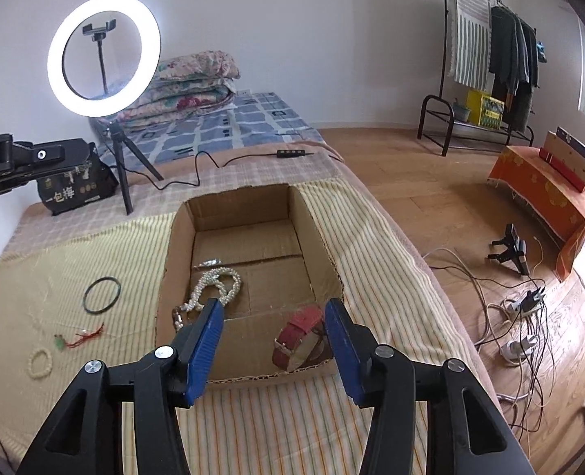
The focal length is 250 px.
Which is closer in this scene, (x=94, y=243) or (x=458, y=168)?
(x=94, y=243)

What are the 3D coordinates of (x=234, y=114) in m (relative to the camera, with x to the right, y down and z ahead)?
(-0.249, -0.543, 0.991)

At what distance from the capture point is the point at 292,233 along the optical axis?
14.34 inches

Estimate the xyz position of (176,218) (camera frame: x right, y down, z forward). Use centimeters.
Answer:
(-15.3, -2.6, 30.9)

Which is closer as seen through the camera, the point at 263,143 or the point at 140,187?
the point at 140,187

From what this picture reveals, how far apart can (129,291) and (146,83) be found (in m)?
0.36

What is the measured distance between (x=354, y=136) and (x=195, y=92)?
1.08 meters

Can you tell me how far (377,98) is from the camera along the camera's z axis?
1.62m

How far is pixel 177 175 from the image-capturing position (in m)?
0.54

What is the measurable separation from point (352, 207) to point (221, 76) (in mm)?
953

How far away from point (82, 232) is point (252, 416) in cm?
48.5

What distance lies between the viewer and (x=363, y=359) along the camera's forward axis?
7.3 centimetres

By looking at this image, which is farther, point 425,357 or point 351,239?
point 351,239

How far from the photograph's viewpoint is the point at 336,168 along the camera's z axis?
52.5cm

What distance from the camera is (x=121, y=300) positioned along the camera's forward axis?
0.917ft

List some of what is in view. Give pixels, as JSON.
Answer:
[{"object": "lit ring light", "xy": [104, 56]}]

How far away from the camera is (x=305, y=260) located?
322mm

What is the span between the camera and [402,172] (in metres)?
1.22
